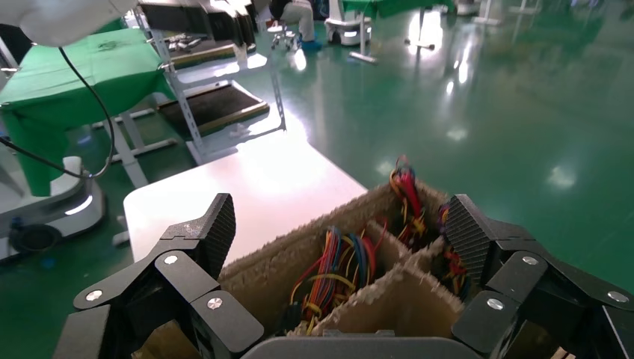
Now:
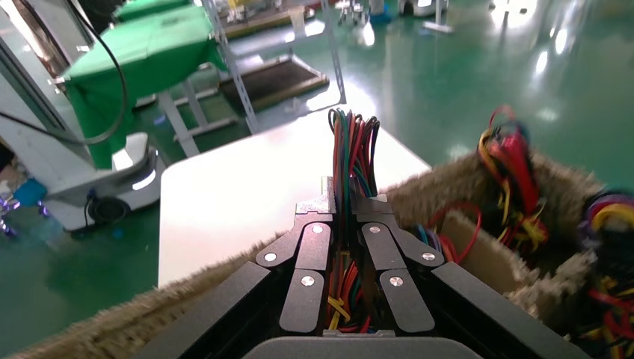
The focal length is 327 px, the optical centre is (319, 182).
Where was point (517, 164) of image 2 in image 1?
[409, 190]
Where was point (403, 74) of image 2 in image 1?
[334, 98]
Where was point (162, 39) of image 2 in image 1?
[105, 65]
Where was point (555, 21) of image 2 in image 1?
[457, 56]
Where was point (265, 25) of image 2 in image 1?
[208, 54]
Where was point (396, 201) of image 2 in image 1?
[345, 214]
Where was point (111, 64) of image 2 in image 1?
[54, 92]
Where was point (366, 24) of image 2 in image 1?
[298, 49]
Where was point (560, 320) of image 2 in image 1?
[432, 272]
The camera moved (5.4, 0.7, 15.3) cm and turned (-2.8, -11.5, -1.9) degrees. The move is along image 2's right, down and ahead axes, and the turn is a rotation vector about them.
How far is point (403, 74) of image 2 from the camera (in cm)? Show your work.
Same point in image 1: (334, 98)
Lens distortion: small
With the camera's turn undone = (334, 98) rotated by (2.8, 11.5, 1.9) degrees = (405, 79)
Disparity in y = 79 - 74 = 5 px, too small to triangulate
Depth by eye ≈ 279.5 cm
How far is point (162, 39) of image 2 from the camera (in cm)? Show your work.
Same point in image 1: (105, 65)
Lens distortion: small
With the camera's turn undone = (105, 65) rotated by (2.8, 11.5, 1.9) degrees = (190, 54)
Disparity in x = 190 - 162 = 28 px
Pixels from centre = 190 - 319 = -129 px
Depth = (focal length · move right - pixels from centre · move ahead) / disparity = (327 · 5.4 - (-129) · 15.3) / 28 = (1765.8 - (-1973.7)) / 28 = 3739.5 / 28 = 133.6 cm
